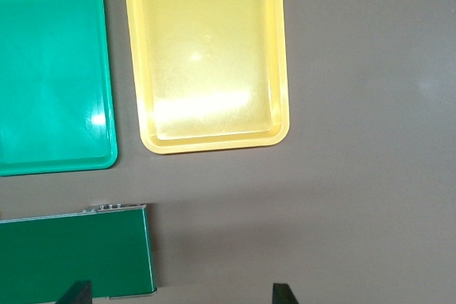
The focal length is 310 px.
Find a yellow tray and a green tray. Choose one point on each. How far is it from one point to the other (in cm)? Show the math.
Yellow tray: at (207, 44), depth ≈ 55.2 cm
Green tray: at (32, 42), depth ≈ 55.1 cm
Offset in the image plane ≈ 31.6 cm
Depth offset = 55.2 - 55.1 = 0.1 cm
Straight-line distance = √(offset in the image plane² + depth offset²) = √(31.6² + 0.1²) = 31.6 cm
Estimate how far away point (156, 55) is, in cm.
55.3
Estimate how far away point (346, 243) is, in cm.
59.5
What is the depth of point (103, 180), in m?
0.579
